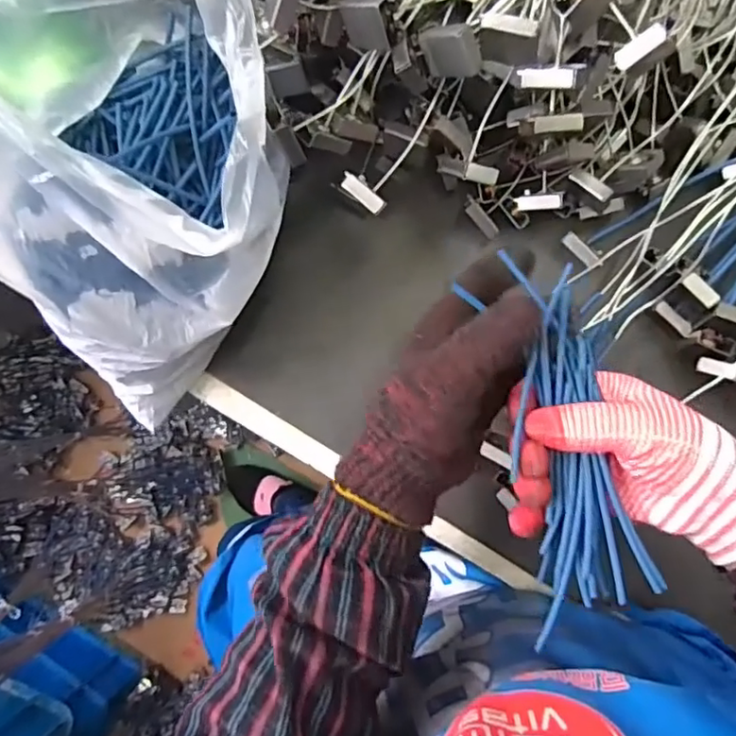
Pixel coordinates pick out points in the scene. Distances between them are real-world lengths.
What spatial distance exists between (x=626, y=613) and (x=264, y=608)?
11.34 inches

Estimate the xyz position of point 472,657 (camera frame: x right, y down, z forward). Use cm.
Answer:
(6.6, 18.3, 38.5)

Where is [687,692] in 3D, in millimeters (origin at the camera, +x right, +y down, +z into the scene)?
(148, 149, 282)

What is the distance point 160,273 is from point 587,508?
0.262 m

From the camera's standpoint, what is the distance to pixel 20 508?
3.921 feet

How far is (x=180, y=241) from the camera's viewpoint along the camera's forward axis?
25.5 cm

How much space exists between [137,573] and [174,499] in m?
0.157

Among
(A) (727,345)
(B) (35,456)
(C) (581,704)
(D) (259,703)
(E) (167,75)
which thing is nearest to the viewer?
(C) (581,704)

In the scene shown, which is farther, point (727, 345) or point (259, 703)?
point (727, 345)

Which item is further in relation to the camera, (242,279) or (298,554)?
(242,279)

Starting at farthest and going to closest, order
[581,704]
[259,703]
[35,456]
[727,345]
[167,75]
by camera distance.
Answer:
[35,456], [727,345], [167,75], [259,703], [581,704]

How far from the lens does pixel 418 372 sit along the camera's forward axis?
1.004 feet

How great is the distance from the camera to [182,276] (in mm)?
316

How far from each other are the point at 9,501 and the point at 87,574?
21.7cm

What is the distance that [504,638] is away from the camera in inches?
15.53

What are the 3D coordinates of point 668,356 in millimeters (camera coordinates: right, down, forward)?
(235, -11, 460)

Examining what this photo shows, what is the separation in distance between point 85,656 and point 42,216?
1078mm

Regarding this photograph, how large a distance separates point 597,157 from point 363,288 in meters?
0.214

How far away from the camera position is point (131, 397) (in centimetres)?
46.0

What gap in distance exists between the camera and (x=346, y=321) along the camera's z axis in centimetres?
48.5

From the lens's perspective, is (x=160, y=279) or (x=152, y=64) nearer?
(x=160, y=279)

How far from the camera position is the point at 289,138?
0.348m

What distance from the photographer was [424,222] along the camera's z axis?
0.474m
